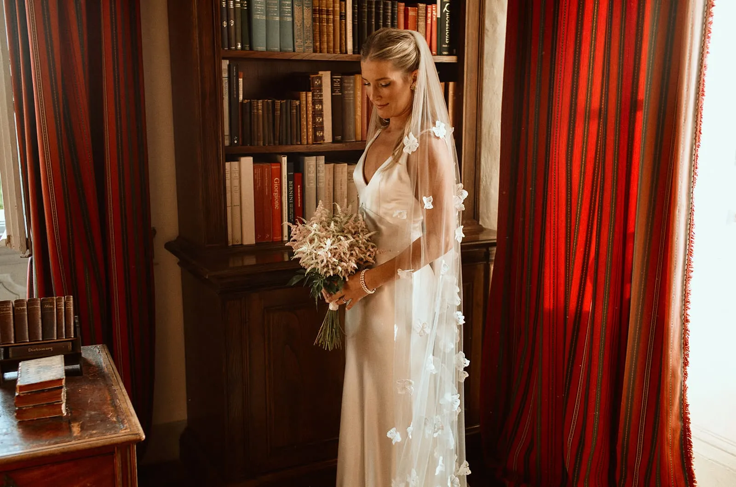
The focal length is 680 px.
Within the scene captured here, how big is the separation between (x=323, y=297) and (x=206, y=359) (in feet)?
1.73

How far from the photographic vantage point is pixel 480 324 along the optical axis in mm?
2732

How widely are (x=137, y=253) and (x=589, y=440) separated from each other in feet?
5.47

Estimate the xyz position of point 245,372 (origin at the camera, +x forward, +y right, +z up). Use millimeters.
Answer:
(2311, -417, -437)

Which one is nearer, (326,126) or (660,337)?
(660,337)

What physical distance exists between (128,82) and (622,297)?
1.76 m

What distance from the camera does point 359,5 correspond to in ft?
7.95

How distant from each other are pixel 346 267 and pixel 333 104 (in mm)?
768

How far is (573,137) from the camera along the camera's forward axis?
7.28 feet

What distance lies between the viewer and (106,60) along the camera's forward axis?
2.23m

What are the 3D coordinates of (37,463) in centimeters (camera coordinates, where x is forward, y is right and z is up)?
(141, -69, -46)

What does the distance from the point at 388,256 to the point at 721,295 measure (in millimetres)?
1049

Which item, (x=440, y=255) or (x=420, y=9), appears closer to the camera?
(x=440, y=255)

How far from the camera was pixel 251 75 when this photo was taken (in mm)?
2496

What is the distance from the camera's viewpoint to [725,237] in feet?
6.79

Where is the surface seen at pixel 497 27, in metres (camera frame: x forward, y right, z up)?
(2.74, 0.52, 0.87)

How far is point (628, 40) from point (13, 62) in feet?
6.17

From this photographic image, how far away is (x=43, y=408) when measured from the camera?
1508 millimetres

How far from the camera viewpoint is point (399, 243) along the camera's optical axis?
204 centimetres

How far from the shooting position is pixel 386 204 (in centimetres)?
201
